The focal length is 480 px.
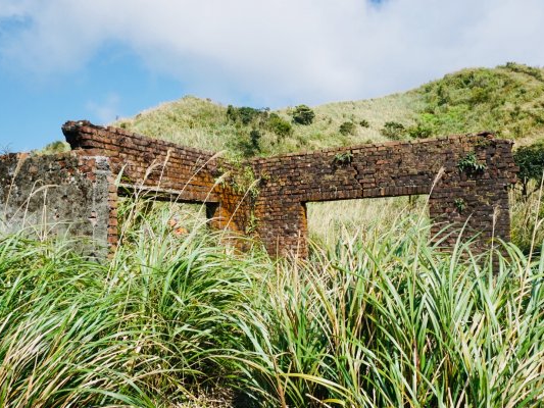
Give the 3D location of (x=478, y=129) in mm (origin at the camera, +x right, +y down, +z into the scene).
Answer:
(11718, -4267, 27328)

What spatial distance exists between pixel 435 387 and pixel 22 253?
6.71ft

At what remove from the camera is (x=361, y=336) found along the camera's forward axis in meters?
2.17

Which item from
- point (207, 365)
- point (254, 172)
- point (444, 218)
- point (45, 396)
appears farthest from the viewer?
point (254, 172)

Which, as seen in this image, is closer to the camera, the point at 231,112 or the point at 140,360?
the point at 140,360

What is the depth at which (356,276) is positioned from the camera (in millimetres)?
2124

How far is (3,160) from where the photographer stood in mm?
5495

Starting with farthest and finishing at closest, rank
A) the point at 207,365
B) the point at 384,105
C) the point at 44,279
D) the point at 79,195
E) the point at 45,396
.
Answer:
the point at 384,105 > the point at 79,195 > the point at 207,365 > the point at 44,279 > the point at 45,396

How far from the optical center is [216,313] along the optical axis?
279 cm

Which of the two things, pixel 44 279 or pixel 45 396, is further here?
pixel 44 279

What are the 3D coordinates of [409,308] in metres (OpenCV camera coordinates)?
(0.58, 0.44, 2.02)

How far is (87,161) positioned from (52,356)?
11.5ft

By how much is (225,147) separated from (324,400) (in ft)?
58.3

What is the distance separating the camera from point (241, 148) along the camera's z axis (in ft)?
67.9

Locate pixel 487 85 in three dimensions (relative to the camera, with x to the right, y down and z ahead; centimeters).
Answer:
(1562, -863, 3487)

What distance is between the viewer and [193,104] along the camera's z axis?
27807mm

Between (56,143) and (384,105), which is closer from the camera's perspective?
(56,143)

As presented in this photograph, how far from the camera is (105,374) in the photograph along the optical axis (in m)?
2.19

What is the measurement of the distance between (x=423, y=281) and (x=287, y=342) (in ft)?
2.25

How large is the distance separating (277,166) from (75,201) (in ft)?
13.9

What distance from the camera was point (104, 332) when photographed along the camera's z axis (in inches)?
94.0

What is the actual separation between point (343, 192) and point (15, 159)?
4.91 meters

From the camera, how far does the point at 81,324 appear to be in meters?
2.09
